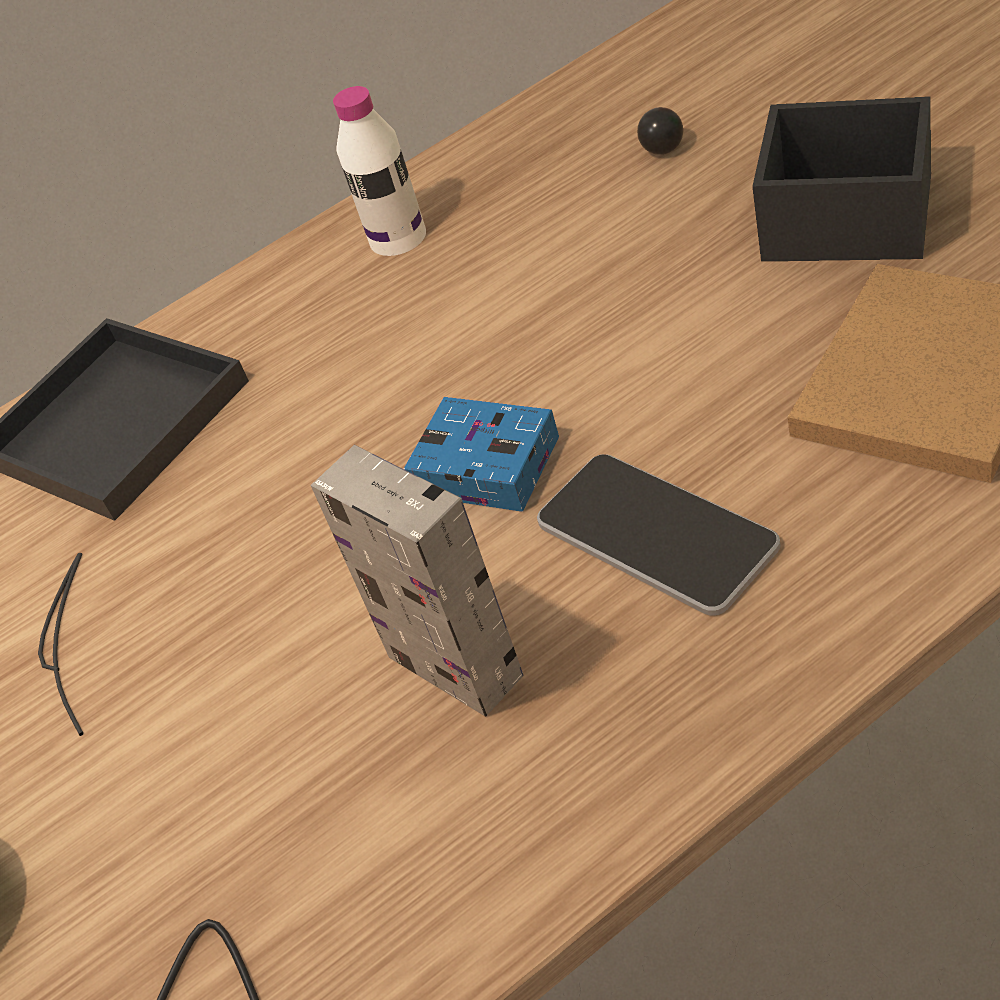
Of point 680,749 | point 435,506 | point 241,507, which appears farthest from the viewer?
point 241,507

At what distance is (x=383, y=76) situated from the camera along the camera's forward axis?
301.0cm

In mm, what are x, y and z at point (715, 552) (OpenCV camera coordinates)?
(140, 34, 957)

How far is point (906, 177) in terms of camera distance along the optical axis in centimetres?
107.3

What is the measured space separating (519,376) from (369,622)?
0.245 metres

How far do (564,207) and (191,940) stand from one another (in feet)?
2.270

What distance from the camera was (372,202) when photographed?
1.230 m

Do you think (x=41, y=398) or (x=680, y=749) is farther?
(x=41, y=398)

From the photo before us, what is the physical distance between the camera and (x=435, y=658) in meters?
0.906

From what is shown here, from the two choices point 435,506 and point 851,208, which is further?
point 851,208

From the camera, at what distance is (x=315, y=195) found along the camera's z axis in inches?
108.92

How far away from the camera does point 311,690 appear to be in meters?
0.963

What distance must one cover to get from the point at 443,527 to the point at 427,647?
118 millimetres

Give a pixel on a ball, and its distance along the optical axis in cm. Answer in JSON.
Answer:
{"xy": [660, 130], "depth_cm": 125.4}

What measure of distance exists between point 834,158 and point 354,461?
1.801ft

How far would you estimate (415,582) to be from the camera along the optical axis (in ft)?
2.759

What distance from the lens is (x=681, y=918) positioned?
1624 mm

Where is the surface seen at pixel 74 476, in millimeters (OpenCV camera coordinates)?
(-335, -18, 1159)
